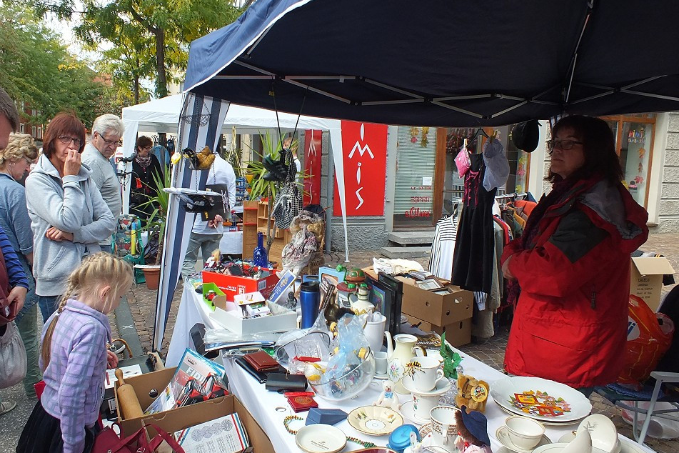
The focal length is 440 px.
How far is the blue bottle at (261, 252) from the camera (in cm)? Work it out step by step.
Edge pixels: (260, 232), (260, 267)
True size ≈ 28.0 cm
Size in pixels = 267 - 232 = 35 px
Distance from the camera = focal length · true size / size in pixels = 440 · 28.0 / 35 = 352.0 cm
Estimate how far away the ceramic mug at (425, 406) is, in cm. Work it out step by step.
Edge pixels: (421, 393), (421, 424)
True size ≈ 10.6 cm
Size in pixels = 424 - 393 = 31 px
Distance from the camera = focal length · true size / size in pixels = 440 · 10.6 / 31 = 150.5 cm
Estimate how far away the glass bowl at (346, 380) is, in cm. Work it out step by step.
Edge pixels: (308, 378), (373, 378)
True size ≈ 24.5 cm
Size in pixels = 373 - 308 = 65 px
Distance from the camera = focal length · true size / size in pixels = 440 · 24.5 / 65 = 165.8 cm
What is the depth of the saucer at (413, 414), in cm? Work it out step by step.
Edge pixels: (400, 409), (431, 409)
True size ≈ 10.5 cm
Size in pixels = 431 - 400 = 31 px
Distance from the camera = focal length · true size / size in pixels = 440 · 10.5 / 31 = 149.0 cm
